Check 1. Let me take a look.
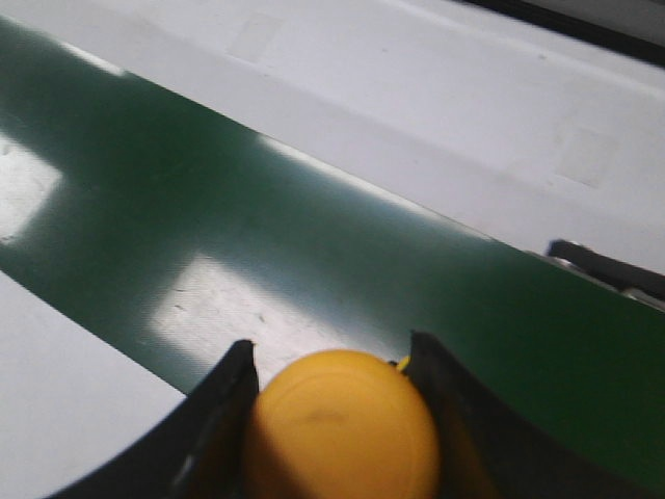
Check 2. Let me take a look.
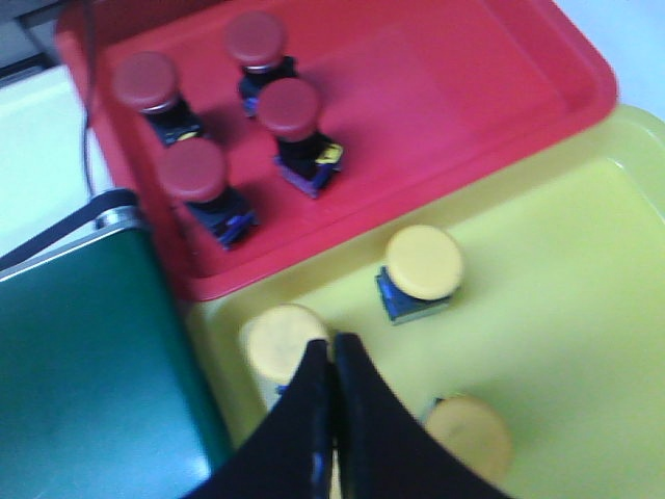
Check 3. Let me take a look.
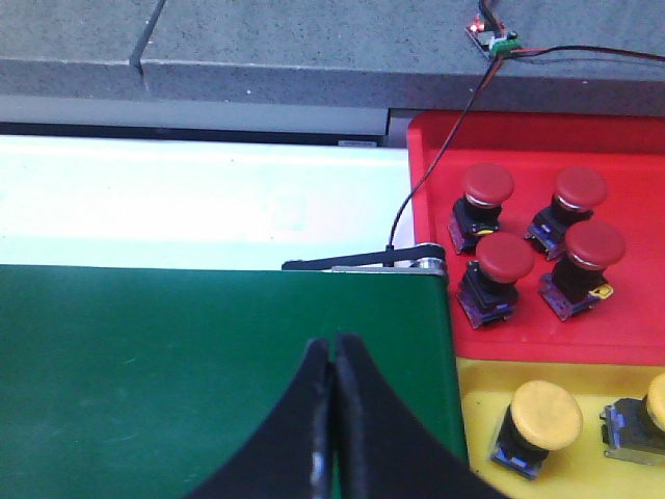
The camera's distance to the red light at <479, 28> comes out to 463 mm.
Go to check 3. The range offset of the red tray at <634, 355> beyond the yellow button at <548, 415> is 69 mm.
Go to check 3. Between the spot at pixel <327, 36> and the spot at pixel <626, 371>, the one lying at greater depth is the spot at pixel <327, 36>.
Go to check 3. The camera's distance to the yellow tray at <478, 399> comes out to 361 mm.
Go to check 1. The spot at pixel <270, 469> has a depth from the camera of 87 mm.
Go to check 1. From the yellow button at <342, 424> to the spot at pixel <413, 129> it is 314 mm.
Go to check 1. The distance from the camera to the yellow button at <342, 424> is 89 mm.
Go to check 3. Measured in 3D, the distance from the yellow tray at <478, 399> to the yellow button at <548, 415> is 84 mm.
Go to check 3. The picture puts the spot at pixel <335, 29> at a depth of 472 mm.
